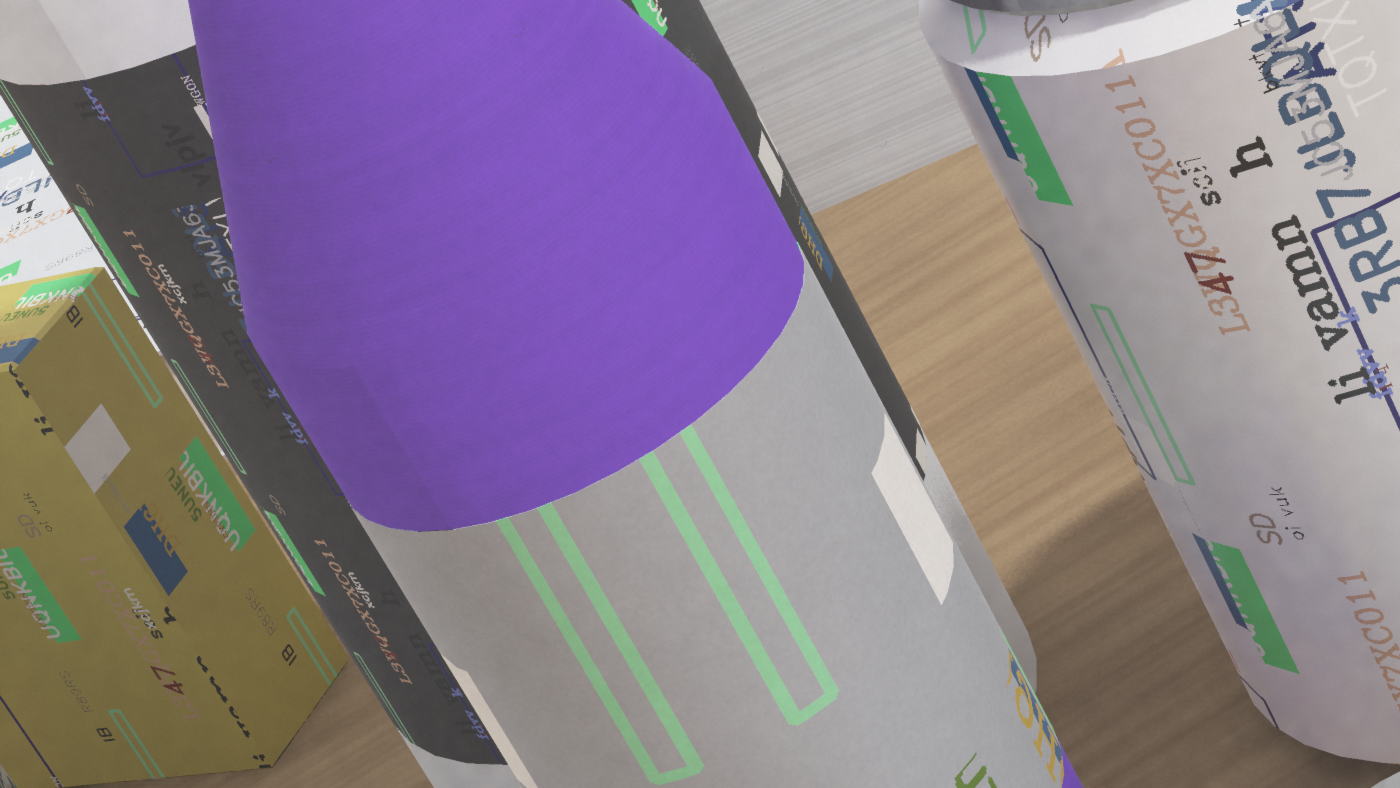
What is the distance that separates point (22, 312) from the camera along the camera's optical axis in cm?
62.4

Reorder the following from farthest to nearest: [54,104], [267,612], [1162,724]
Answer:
[267,612] > [1162,724] > [54,104]

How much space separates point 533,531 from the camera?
420mm

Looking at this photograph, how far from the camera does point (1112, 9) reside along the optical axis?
1.466 feet

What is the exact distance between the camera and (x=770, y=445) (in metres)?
0.42

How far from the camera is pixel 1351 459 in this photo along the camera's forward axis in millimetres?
468

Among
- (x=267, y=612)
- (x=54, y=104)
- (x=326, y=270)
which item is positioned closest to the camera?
(x=326, y=270)

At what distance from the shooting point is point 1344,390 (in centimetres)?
46.3

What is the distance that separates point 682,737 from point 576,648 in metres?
0.02

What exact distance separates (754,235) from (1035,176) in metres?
0.06

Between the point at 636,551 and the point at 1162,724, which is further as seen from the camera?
the point at 1162,724

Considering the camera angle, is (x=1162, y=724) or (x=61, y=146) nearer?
(x=61, y=146)

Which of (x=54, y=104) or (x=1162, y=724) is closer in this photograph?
(x=54, y=104)

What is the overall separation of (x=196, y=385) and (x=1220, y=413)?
0.14m

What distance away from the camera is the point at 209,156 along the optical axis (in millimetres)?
480

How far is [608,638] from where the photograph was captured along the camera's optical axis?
1.400 feet

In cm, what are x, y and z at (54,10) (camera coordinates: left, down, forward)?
(8.0, -4.8, 47.4)

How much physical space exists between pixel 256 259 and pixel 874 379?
0.14 metres

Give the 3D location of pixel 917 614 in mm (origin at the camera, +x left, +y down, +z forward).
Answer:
(-25, 25, 442)

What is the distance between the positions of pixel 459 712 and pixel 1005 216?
0.658ft

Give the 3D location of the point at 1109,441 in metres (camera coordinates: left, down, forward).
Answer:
(-0.065, 0.008, 0.609)

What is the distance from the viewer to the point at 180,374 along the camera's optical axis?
51.8cm
